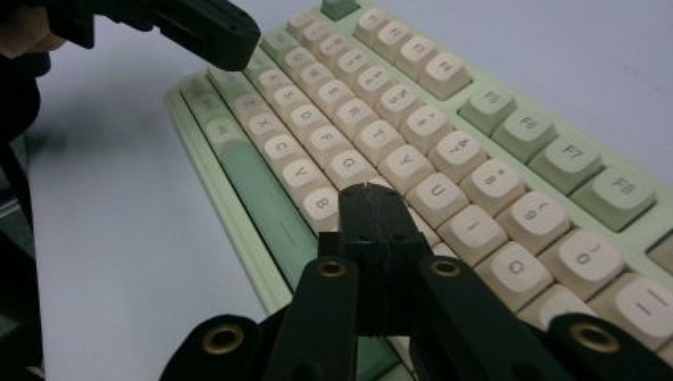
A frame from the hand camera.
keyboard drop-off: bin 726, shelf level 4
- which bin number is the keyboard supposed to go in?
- it should go in bin 726.
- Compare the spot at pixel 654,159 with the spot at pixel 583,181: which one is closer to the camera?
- The spot at pixel 583,181
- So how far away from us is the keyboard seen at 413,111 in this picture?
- 15.4 centimeters
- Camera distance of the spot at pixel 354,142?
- 15.8 centimeters
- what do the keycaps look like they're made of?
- plastic
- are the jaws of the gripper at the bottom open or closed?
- the jaws are closed.
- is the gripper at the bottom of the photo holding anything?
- no, it doesn't seem to be holding anything.
